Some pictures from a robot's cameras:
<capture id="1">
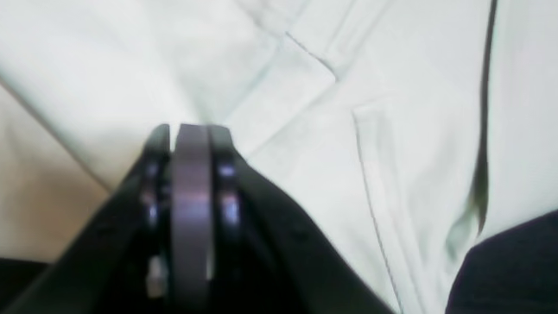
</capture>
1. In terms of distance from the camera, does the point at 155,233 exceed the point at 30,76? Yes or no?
No.
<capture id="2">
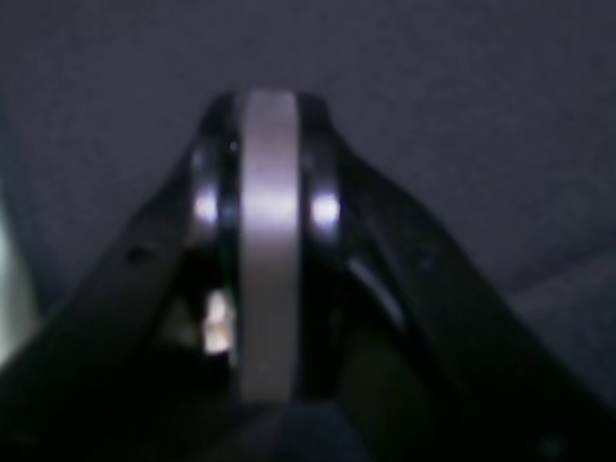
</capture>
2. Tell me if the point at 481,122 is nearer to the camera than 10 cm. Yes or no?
No.
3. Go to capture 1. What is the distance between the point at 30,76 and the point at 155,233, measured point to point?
Roughly 10.0 cm.
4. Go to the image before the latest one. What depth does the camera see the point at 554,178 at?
Roughly 18.5 cm.
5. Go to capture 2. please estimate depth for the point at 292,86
Roughly 20.9 cm.
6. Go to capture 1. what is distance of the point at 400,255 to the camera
Roughly 17.8 cm.
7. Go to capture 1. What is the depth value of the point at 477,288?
Roughly 19.1 cm.
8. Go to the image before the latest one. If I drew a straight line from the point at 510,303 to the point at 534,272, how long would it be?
Roughly 1.5 cm.
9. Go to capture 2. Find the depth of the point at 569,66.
Roughly 20.7 cm.
